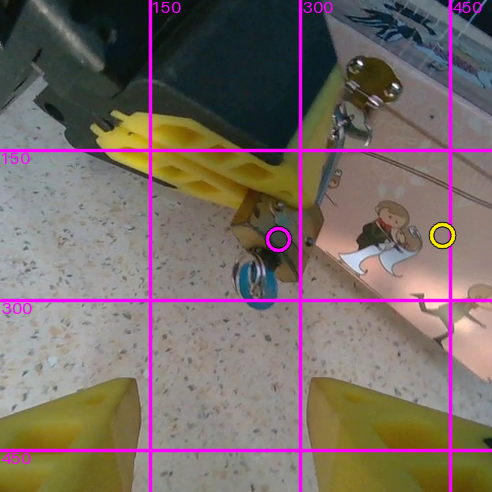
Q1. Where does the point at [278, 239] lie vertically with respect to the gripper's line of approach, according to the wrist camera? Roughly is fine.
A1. up: 2 cm

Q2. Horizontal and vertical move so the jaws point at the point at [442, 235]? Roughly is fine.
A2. right: 9 cm, up: 1 cm

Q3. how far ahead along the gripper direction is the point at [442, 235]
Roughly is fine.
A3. 8 cm

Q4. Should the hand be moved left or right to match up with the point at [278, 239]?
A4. right

